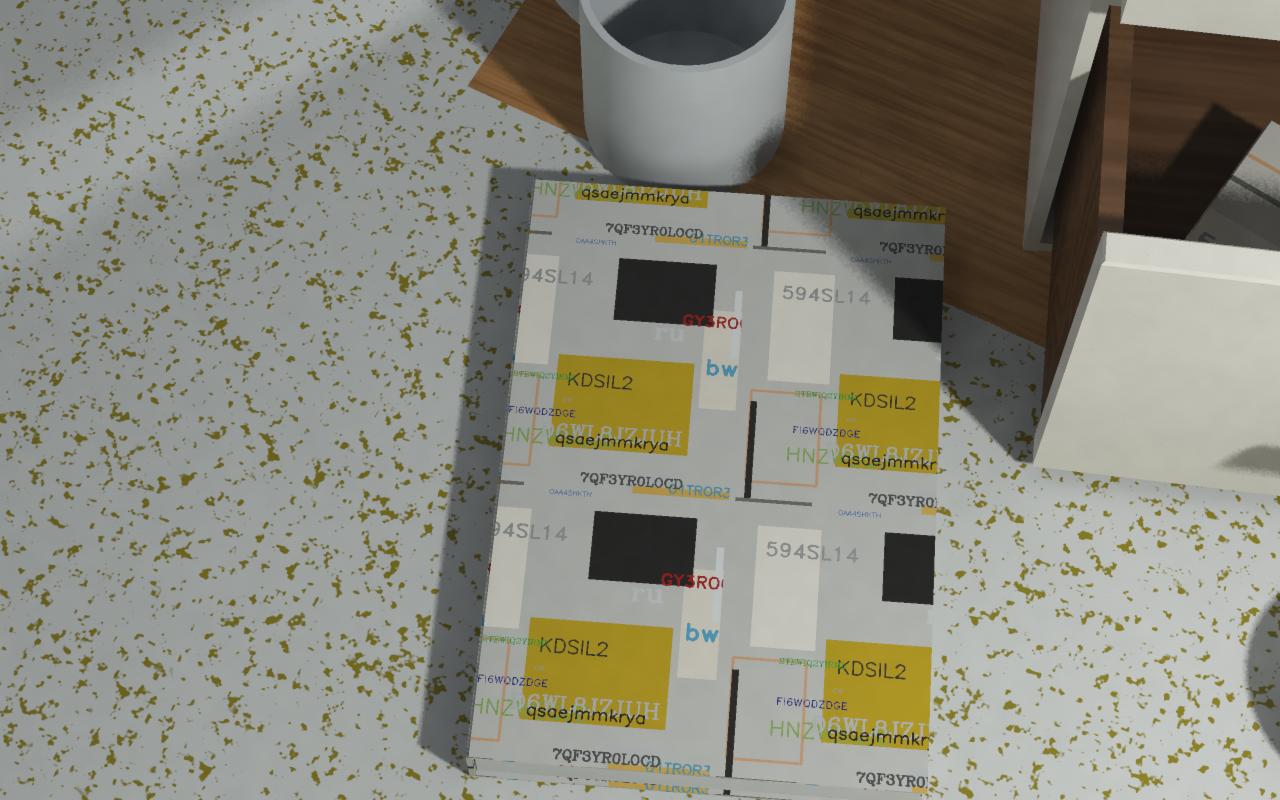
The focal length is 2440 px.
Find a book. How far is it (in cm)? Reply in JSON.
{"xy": [716, 498], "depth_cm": 85.4}
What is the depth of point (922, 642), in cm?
83.0
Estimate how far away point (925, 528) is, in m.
0.849
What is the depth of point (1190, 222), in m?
0.916
